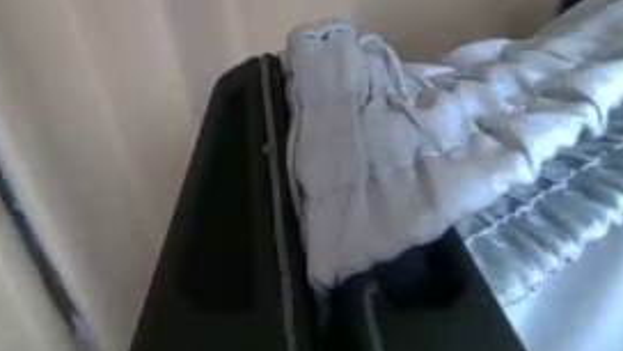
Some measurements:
| point 168,111 z distance from camera | 841mm |
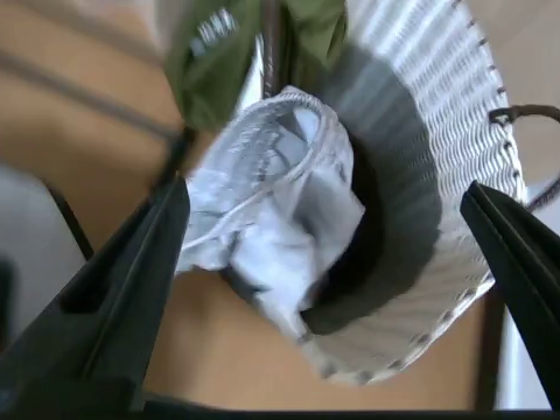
| point 417,294 z distance from camera | 464mm |
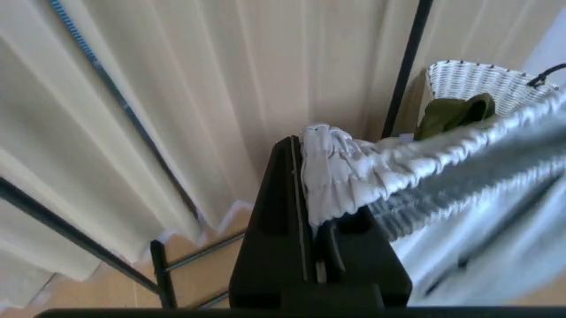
| point 217,191 z distance from camera | 980mm |
